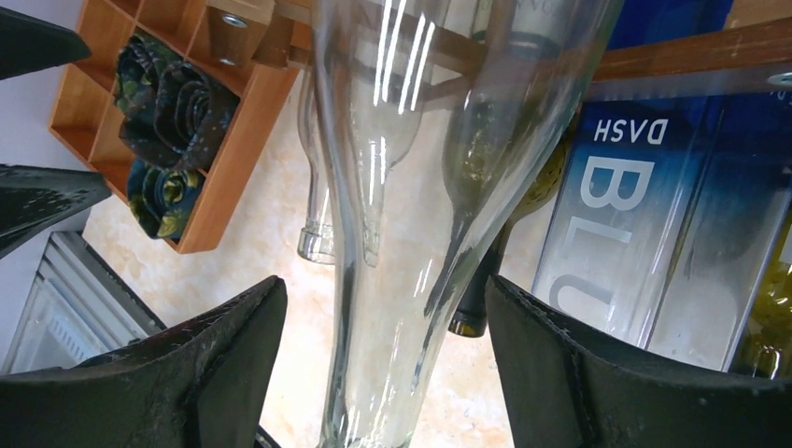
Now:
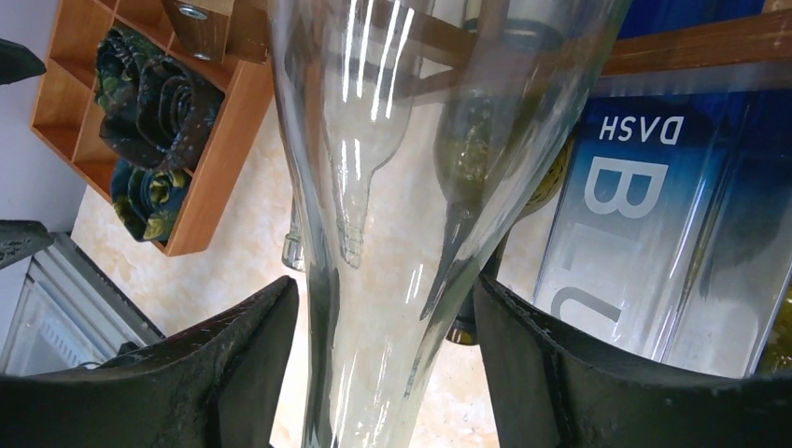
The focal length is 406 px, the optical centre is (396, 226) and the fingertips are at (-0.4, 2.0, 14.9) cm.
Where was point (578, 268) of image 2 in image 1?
[574, 257]
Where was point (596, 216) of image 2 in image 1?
[591, 209]
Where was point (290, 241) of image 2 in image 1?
[306, 233]
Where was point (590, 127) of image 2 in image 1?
[586, 129]
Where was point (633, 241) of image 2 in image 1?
[624, 230]
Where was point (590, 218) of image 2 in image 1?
[585, 212]
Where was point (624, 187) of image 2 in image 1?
[615, 182]
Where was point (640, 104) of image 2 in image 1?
[629, 108]
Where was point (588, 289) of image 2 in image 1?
[584, 276]
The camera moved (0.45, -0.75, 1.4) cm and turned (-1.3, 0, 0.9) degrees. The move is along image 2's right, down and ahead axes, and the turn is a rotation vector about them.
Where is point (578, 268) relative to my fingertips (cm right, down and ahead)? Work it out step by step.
In image 1: (574, 257)
Lens distortion: small
Without the rotation = (574, 257) rotated by (1.3, 0, -0.9) degrees = (574, 245)
Shift in y = 245 - 268 = -23 px
Pixels from centre = 245 - 226 = 19 px
Depth = (focal length * move down - pixels from centre * move ahead) / shift = (406 * (-0.75) - 19 * 1.4) / (-23) = (-304.5 - 26.6) / (-23) = -331.1 / (-23) = 14.4 cm
Right of the camera = (x - centre x) * depth / focal length = (578 - 396) * 14.4 / 406 = 6.5 cm
Down from the camera = (y - centre y) * depth / focal length = (268 - 226) * 14.4 / 406 = 1.5 cm
Offset = (right, down, depth) - fingertips = (6.5, 1.5, 14.4) - (-0.4, 2.0, 14.9) = (6.9, -0.5, -0.5) cm
Between the fingers? no
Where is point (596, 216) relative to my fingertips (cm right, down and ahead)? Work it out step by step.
In image 1: (591, 209)
Lens distortion: small
Without the rotation = (591, 209) rotated by (1.3, 0, -0.9) degrees = (591, 197)
Shift in y = 197 - 216 = -19 px
Pixels from centre = 197 - 226 = -29 px
Depth = (focal length * move down - pixels from centre * move ahead) / shift = (406 * (-0.75) - (-29) * 1.4) / (-19) = (-304.5 - (-40.6)) / (-19) = -263.9 / (-19) = 13.9 cm
Right of the camera = (x - centre x) * depth / focal length = (596 - 396) * 13.9 / 406 = 6.8 cm
Down from the camera = (y - centre y) * depth / focal length = (216 - 226) * 13.9 / 406 = -0.3 cm
Offset = (right, down, depth) - fingertips = (6.8, -0.3, 13.9) - (-0.4, 2.0, 14.9) = (7.2, -2.3, -1.0) cm
Between the fingers? no
